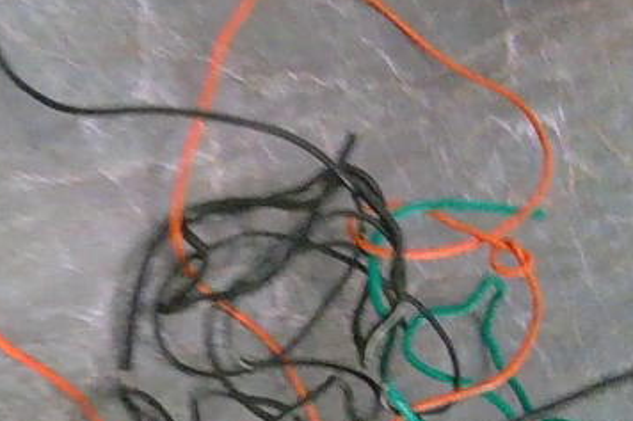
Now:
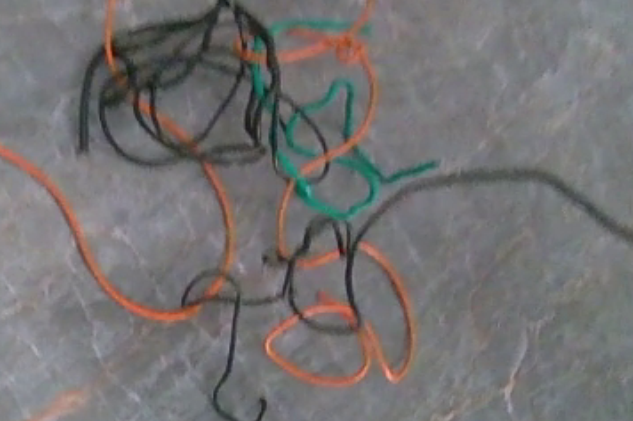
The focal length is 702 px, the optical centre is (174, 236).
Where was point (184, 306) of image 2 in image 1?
out of view
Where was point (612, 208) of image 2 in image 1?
out of view
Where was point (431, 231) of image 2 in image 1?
out of view
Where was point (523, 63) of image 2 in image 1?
out of view
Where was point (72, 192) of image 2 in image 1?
[104, 420]
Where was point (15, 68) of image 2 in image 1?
[49, 248]
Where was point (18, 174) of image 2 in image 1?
[35, 397]
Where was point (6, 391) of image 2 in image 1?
out of view
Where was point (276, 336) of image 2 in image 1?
out of view
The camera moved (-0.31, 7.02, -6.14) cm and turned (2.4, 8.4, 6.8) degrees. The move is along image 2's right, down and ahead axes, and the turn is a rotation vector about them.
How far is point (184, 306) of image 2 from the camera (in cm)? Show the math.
In image 1: out of view, so can't triangulate
Estimated depth: about 24.0 cm
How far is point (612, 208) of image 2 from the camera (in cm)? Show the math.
In image 1: out of view, so can't triangulate
Estimated depth: about 38.0 cm
